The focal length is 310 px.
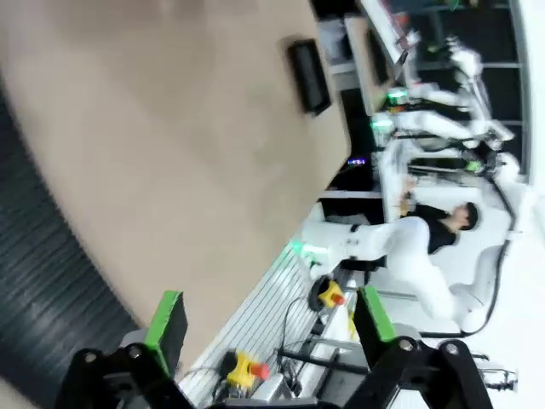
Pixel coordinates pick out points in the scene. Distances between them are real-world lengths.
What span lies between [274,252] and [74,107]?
451 millimetres

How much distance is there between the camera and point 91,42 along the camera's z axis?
0.281 metres

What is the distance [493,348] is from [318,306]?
2354mm

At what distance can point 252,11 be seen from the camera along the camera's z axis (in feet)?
1.769

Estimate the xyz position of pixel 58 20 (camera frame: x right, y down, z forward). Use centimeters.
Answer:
(-23.9, -21.0, 23.8)

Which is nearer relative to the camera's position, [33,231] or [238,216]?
[33,231]

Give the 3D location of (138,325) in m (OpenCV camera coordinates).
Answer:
(-0.161, 0.141, 0.331)

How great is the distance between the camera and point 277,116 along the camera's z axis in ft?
2.028

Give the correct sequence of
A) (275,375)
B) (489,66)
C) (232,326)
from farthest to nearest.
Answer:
(489,66)
(275,375)
(232,326)

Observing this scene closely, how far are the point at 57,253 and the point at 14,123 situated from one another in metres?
0.135

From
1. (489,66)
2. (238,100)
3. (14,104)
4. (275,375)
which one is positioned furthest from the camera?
(489,66)

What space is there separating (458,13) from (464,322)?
4228 millimetres

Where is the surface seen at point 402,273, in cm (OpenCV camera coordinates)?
(37.1, 18.5, 81.5)

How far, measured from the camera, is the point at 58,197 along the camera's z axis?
0.886 ft

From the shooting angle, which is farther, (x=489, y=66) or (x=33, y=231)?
(x=489, y=66)

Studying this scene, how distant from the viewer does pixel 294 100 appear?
67.9 centimetres

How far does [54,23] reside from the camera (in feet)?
0.769

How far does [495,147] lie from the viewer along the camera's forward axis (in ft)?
2.206

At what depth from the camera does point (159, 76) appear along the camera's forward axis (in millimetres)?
373

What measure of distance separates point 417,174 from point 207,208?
5411mm

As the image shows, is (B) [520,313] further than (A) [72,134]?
Yes

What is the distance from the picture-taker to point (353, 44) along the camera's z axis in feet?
5.098

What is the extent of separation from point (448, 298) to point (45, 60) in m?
1.125
